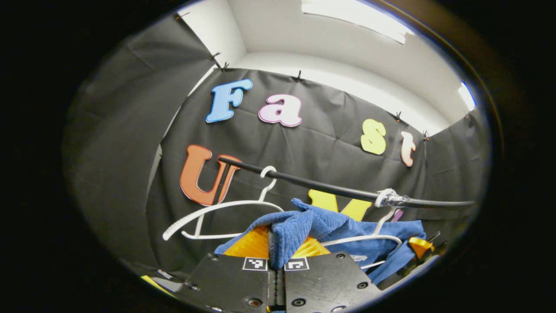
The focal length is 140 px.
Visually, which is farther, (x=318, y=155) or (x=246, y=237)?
(x=318, y=155)

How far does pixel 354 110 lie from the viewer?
0.683 m

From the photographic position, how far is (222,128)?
25.25 inches

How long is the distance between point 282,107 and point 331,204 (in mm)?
583

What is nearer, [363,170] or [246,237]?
[246,237]

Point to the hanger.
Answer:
(232,204)

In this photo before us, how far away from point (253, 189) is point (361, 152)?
0.565 meters

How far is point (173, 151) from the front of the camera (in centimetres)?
58.4

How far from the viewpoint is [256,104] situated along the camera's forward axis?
676mm

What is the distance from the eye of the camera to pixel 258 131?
2.114 feet

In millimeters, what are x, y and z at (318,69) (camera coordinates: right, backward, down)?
(434, -1125, -1085)

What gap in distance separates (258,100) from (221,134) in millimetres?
283

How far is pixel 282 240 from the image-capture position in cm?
7.9

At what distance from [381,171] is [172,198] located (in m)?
1.126

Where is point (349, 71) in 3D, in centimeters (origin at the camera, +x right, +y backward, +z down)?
(84.0, -112.8, -115.2)

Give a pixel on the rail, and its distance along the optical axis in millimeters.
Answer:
(330, 189), 203 millimeters

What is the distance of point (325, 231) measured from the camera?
0.116 m

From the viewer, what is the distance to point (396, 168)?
60.1cm

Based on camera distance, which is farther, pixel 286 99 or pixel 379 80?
pixel 379 80
